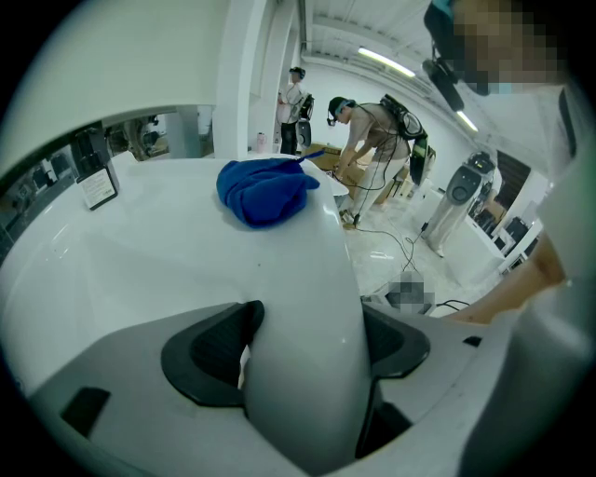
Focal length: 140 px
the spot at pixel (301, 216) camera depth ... 14.2 cm
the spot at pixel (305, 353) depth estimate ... 6.7 cm
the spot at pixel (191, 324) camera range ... 4.9 cm
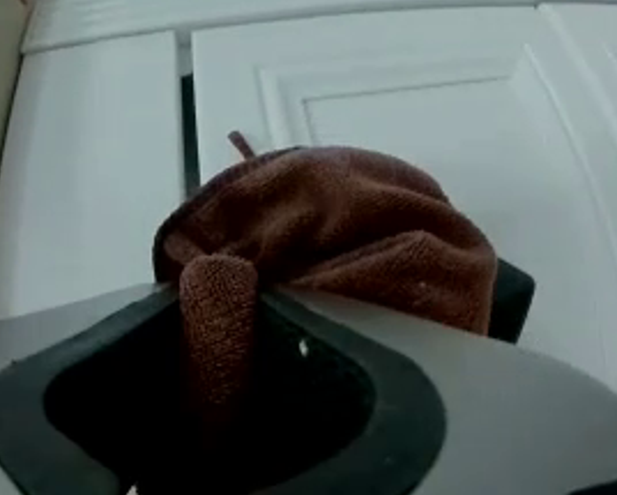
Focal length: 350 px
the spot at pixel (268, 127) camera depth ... 14.1 cm
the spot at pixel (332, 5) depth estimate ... 15.3 cm
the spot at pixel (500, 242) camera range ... 15.5 cm
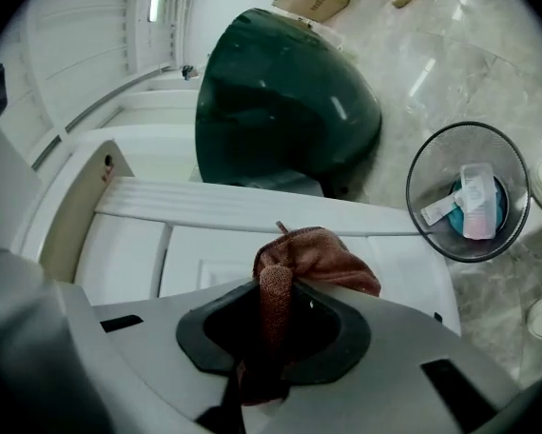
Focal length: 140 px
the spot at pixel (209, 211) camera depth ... 12.9 cm
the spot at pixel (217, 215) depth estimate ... 12.9 cm
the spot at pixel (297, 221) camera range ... 14.8 cm
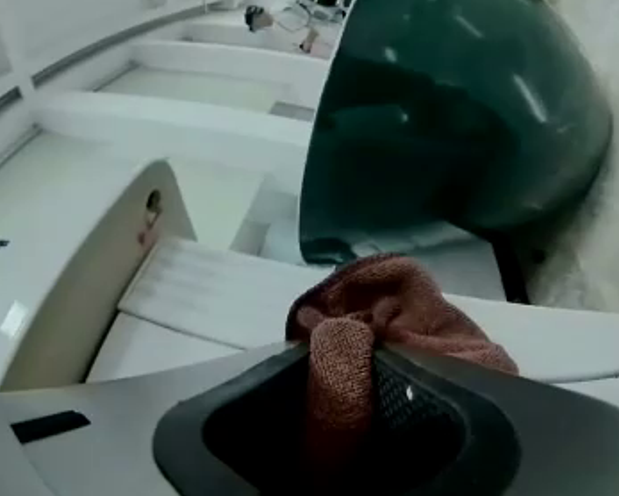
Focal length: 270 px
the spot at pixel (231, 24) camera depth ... 220.0 cm
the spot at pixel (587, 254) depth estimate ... 46.7 cm
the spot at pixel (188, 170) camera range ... 111.4 cm
